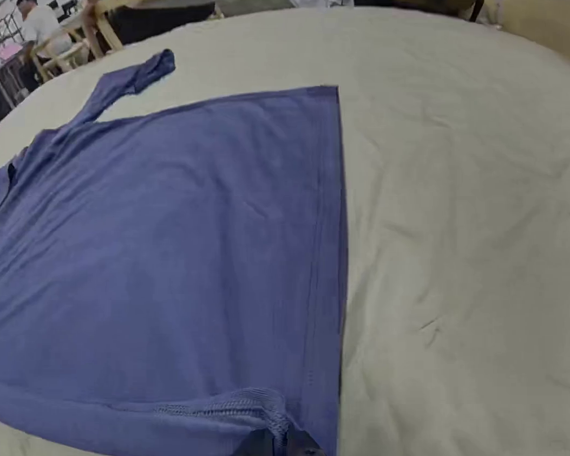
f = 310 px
From the viewpoint of this shot, is the surface at <108, 219> under 620mm away? Reply YES or NO.
=> YES
Compute the depth of the surface at <148, 71> in camera coordinates.
=> around 497mm
The surface at <451, 447> or the surface at <264, 108>: which one is farther away from the camera?
=> the surface at <264, 108>
Find out if the surface at <441, 185> is farther than 120mm from the camera
Reply YES or NO.
=> YES
Estimate the distance from the camera to the surface at <523, 220>.
=> around 197mm
Quick check: how far is the surface at <148, 71> from the surface at <117, 411>?
=> around 561mm
distance camera the surface at <117, 411>
=> around 132mm
